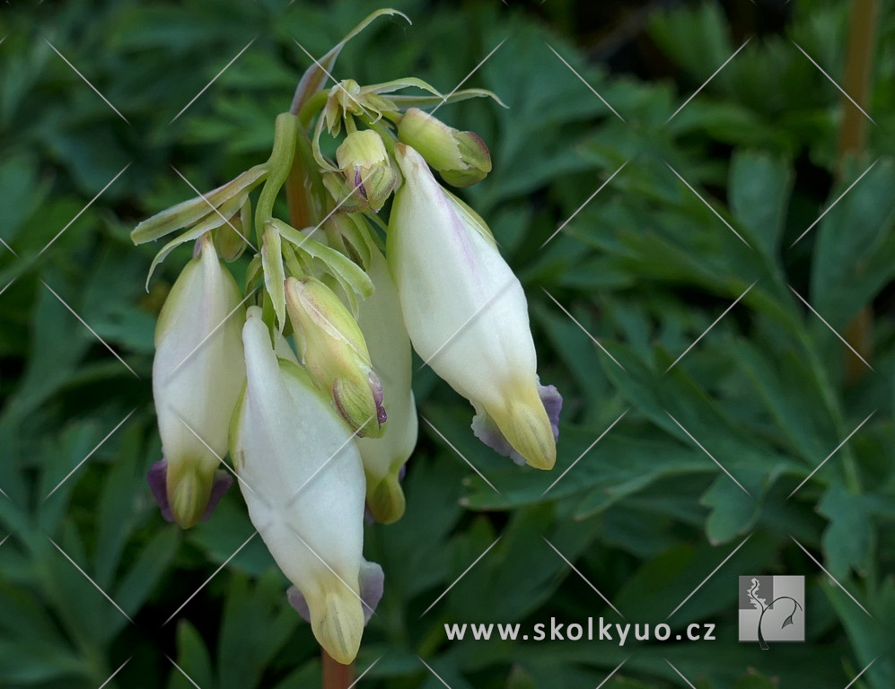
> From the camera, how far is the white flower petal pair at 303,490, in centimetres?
8.8 centimetres
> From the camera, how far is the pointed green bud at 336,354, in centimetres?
8.4 centimetres
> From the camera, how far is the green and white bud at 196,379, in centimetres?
9.2 centimetres
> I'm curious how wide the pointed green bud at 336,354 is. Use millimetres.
4 millimetres
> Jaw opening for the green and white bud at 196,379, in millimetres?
6 millimetres
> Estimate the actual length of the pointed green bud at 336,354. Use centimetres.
1.1 centimetres
